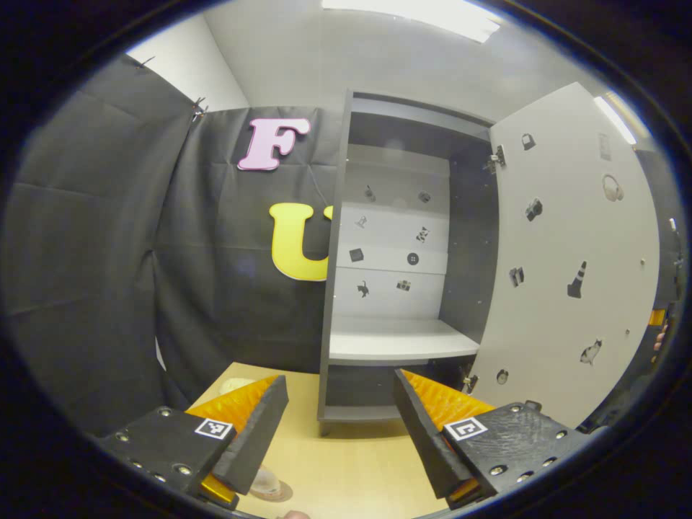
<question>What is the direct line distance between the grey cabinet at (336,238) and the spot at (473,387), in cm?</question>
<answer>~53.1cm.</answer>
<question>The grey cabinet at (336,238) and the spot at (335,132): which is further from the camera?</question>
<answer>The spot at (335,132).</answer>
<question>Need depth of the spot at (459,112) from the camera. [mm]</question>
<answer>~393mm.</answer>
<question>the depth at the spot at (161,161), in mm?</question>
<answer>~690mm.</answer>
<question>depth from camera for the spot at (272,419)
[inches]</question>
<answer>~3.8in.</answer>
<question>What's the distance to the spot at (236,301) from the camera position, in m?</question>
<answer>~0.825m.</answer>
